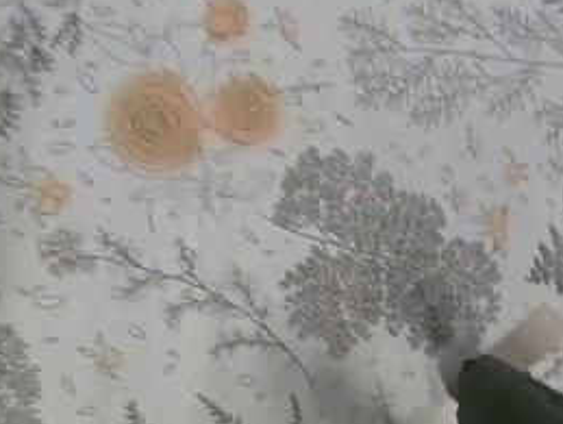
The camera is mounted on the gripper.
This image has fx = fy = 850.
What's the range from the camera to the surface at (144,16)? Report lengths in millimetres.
334 mm
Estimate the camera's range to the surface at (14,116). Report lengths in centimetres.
30.5 cm
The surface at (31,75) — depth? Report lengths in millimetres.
309 mm
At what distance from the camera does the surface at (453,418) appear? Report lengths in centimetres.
30.5 cm
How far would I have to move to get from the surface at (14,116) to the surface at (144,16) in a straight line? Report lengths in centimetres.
6.7 cm
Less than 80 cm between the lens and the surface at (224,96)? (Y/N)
Y
